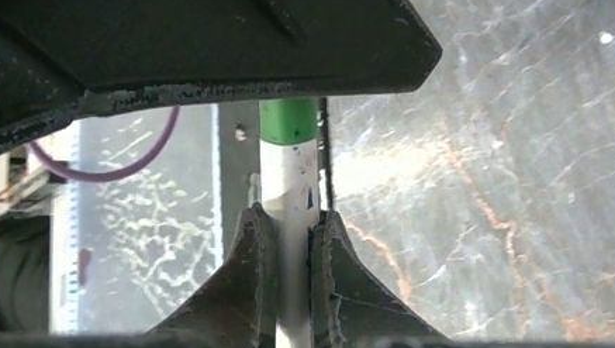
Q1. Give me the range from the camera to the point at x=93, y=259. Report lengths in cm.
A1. About 66.0 centimeters from the camera.

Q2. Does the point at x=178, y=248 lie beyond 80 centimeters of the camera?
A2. no

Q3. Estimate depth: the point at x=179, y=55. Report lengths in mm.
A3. 100 millimeters, roughly.

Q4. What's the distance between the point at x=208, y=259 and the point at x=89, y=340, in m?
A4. Roughly 0.416 meters in a straight line.

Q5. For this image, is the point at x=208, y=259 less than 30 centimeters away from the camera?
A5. no

